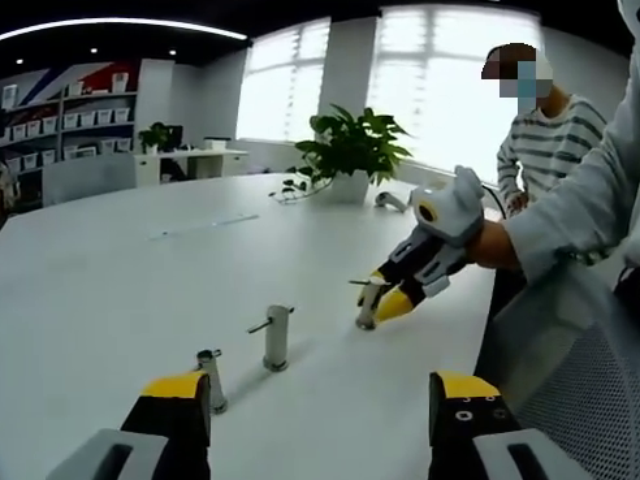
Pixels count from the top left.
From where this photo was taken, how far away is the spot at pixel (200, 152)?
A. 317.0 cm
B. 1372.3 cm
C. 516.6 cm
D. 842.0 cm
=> A
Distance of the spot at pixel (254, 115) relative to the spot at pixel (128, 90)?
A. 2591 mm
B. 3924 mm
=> A
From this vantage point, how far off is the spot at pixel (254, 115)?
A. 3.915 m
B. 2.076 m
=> A
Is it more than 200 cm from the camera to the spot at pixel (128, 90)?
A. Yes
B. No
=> A
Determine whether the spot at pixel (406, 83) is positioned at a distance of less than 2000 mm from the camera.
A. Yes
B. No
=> B
